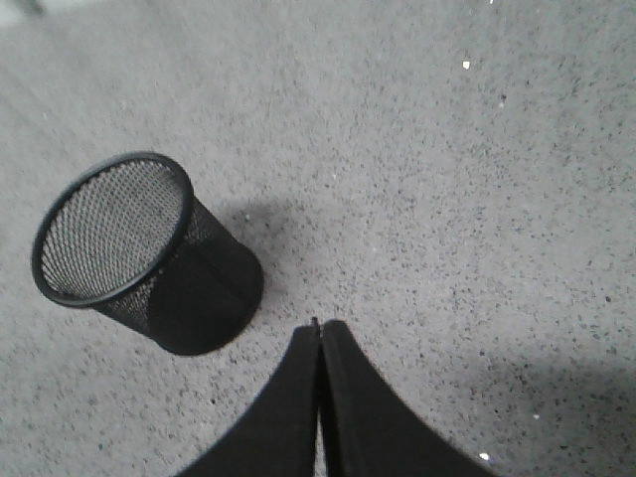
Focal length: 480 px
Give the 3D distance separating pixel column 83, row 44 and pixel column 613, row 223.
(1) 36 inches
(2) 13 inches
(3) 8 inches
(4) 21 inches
4
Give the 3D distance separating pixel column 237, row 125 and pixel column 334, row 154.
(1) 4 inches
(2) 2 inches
1
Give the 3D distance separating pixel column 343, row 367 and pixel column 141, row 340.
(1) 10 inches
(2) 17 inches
1
